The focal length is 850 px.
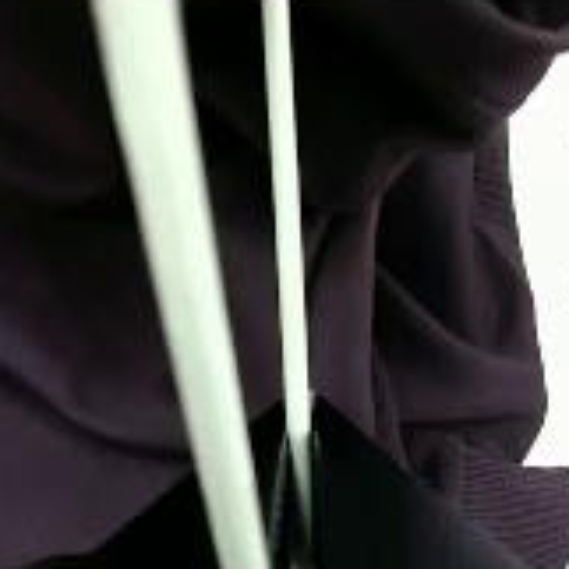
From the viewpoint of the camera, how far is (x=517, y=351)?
30.9 centimetres

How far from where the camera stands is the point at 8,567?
9.29 inches

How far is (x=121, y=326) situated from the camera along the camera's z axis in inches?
10.54

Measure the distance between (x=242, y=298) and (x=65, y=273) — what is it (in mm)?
57

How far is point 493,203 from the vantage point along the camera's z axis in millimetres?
337

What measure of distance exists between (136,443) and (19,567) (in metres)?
0.05

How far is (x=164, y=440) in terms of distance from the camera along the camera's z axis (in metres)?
0.26

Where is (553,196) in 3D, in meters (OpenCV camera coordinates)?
(0.111, -0.037, 0.354)

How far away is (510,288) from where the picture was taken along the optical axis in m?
0.32

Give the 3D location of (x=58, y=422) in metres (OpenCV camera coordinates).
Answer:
(-0.068, 0.041, 0.254)

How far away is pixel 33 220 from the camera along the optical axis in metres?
0.27

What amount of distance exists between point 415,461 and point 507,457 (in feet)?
0.12

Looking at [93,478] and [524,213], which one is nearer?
[93,478]

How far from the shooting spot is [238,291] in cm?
27.1

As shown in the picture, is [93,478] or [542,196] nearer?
[93,478]

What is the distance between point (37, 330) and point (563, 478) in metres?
0.19

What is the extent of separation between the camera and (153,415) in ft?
0.84

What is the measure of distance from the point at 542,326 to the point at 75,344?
185mm

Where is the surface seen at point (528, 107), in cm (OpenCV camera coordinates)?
(10.2, -7.4, 35.7)
